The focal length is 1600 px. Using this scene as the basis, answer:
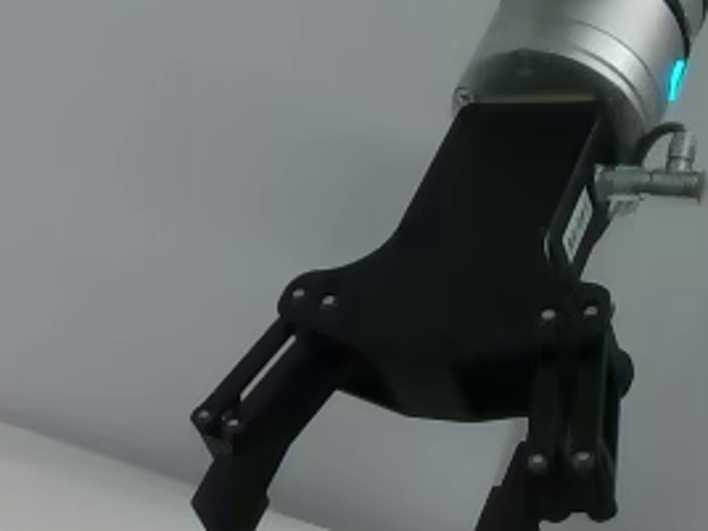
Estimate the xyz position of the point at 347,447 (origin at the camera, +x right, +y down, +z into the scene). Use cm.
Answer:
(-0.3, 9.2, 81.3)

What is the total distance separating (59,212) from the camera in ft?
2.69

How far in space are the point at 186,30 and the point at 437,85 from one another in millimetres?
129

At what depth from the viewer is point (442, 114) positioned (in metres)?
0.79

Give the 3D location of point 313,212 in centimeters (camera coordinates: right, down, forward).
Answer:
(-2.0, -2.7, 80.5)

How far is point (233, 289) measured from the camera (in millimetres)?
813

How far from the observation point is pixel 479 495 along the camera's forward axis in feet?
2.66

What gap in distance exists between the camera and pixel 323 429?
814 mm

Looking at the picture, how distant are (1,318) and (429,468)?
9.16 inches

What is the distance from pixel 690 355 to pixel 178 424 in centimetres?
27.1

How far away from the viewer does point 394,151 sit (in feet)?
2.62

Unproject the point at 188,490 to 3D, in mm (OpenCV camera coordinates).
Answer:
(-81, 110, 789)

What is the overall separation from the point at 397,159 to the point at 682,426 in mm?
216

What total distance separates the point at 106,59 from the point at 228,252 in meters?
0.12

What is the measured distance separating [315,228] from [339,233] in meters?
0.01

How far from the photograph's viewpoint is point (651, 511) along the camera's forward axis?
2.859 ft

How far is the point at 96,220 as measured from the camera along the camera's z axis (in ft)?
2.68

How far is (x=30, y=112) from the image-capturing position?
815mm
